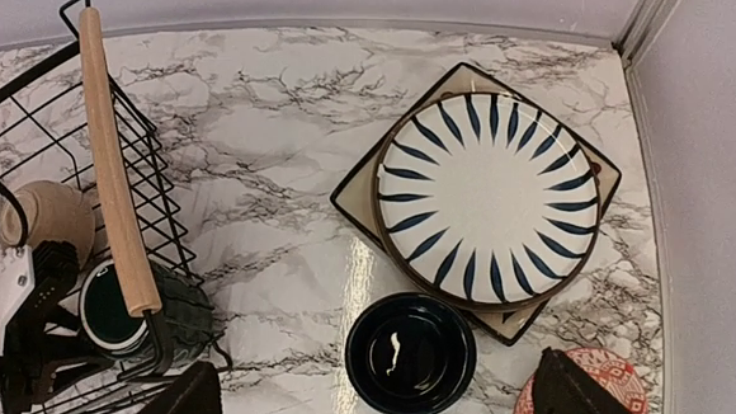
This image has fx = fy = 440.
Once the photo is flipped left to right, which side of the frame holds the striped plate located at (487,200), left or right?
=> left
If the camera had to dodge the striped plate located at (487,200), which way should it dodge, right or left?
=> left
